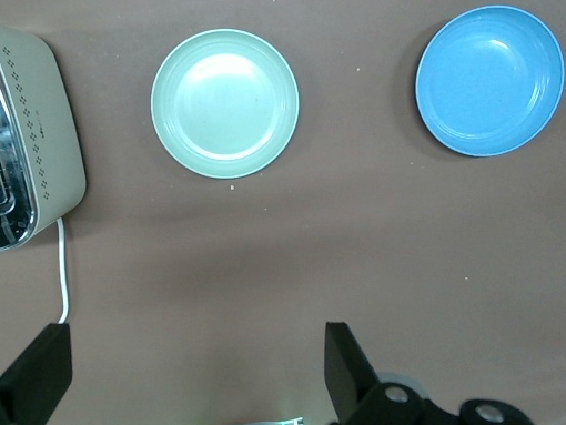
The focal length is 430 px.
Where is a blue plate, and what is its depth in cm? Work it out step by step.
Position in the image: (491, 70)
Endpoints: (489, 7), (489, 154)
Size in the image = 154 - 7 = 147 px
True size: about 19.5 cm
Depth = focal length * true size / size in the image = 430 * 19.5 / 147 = 57.0 cm
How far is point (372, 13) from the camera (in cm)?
57.8
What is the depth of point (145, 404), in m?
0.684
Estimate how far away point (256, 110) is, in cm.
59.1
